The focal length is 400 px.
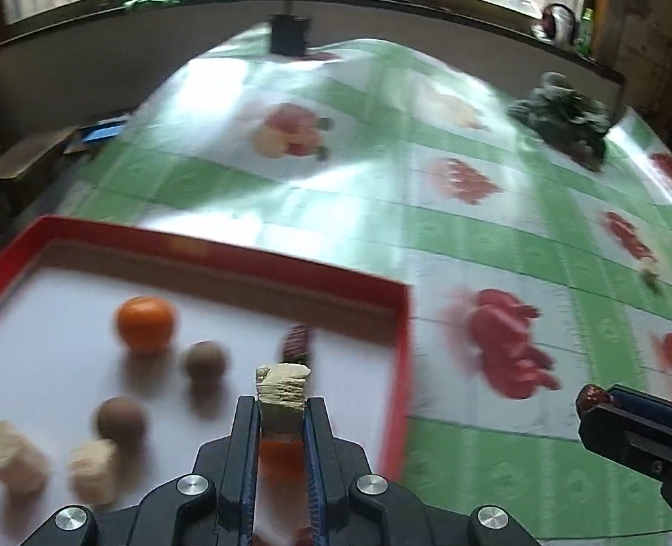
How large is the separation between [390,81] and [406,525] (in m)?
0.540

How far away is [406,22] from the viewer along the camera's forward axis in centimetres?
113.6

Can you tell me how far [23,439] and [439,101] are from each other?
585 mm

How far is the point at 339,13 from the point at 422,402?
1332mm

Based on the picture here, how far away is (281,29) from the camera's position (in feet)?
1.568

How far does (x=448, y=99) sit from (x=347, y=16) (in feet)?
2.847

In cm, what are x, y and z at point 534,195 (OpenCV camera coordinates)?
(21.9, -8.8, 39.1)

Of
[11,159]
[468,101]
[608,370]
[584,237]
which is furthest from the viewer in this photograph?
[11,159]

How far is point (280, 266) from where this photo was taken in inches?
9.09

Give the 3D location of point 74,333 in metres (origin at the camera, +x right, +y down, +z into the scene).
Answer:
(-0.152, 0.032, 0.193)

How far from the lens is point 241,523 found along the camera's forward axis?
0.220ft

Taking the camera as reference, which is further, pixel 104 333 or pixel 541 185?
pixel 541 185

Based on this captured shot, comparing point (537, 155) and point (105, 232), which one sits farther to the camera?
point (537, 155)

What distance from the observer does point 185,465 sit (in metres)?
0.150

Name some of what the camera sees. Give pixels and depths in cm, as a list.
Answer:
- counter (476,232): 32.2 cm
- tangerine (146,323): 17.7 cm
- red date (297,344): 19.4 cm
- red tray (402,347): 20.1 cm

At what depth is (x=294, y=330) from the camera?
0.669 feet

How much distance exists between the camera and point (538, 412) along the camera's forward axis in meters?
0.202

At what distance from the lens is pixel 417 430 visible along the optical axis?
18.8 cm
